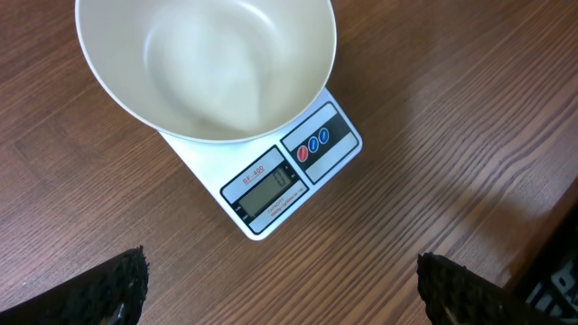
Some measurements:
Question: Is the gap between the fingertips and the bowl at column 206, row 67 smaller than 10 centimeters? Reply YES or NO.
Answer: NO

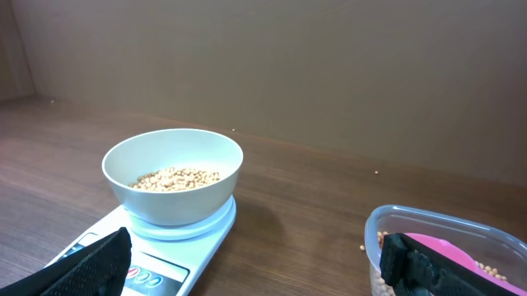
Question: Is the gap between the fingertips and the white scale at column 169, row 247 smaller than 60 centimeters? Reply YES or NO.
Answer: YES

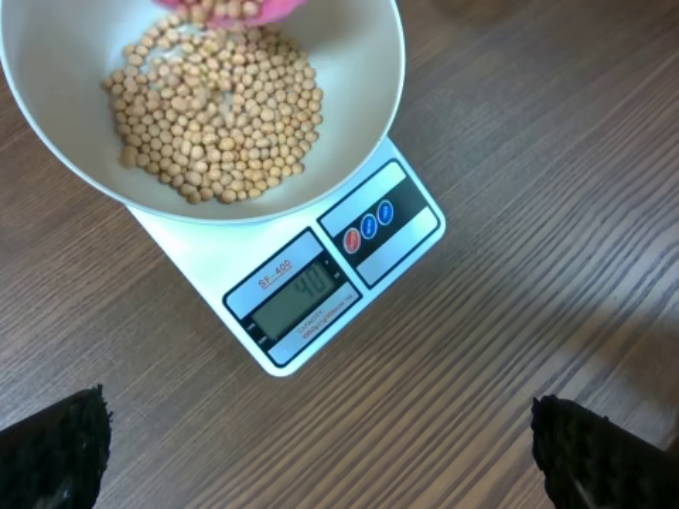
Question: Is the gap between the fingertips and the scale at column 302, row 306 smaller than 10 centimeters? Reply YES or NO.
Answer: NO

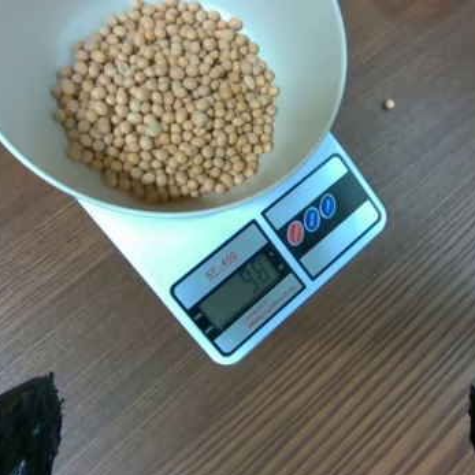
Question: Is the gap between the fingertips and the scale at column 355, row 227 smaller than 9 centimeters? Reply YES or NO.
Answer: NO

